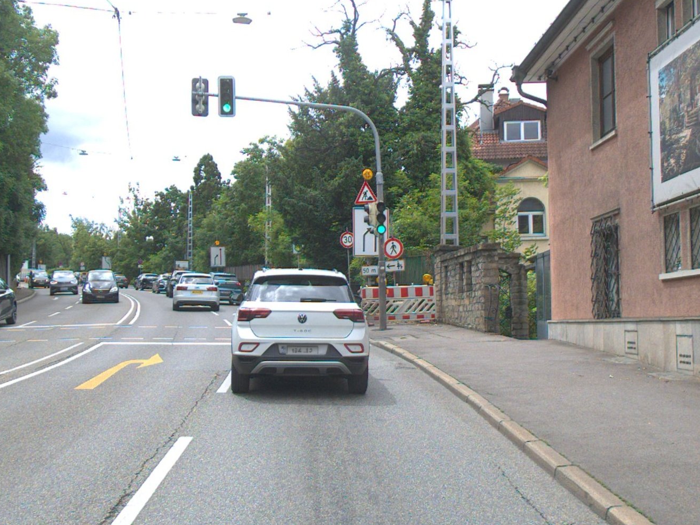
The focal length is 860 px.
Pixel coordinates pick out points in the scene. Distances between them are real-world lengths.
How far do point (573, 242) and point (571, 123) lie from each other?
2.23m

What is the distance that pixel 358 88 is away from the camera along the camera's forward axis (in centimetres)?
3578

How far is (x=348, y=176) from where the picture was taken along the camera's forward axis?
1324 inches

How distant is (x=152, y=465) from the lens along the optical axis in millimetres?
7087

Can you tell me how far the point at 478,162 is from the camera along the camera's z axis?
37.2 metres

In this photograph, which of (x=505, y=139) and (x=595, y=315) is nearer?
(x=595, y=315)

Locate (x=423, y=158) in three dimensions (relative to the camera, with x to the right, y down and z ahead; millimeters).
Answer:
(3075, -4117, 35823)

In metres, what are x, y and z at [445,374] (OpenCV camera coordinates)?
(1.43, 1.60, 12.81)

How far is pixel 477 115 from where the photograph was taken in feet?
124

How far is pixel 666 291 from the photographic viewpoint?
494 inches

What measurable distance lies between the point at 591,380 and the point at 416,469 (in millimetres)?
5148

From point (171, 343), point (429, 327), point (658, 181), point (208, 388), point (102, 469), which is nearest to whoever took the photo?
point (102, 469)

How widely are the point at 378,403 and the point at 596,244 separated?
6.65 metres

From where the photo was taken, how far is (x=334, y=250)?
3517 cm

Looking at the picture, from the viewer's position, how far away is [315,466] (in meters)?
7.09

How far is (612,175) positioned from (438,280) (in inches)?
395

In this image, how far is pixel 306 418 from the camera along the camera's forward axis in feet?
31.6

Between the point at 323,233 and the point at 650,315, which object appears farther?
the point at 323,233

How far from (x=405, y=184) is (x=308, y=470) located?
28.3 metres

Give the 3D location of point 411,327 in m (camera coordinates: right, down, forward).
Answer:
(1.65, 1.65, 22.83)

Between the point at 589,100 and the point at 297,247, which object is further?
the point at 297,247

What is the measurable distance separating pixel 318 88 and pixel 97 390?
89.1ft

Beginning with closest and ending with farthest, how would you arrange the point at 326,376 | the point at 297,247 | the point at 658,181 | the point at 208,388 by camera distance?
1. the point at 326,376
2. the point at 208,388
3. the point at 658,181
4. the point at 297,247
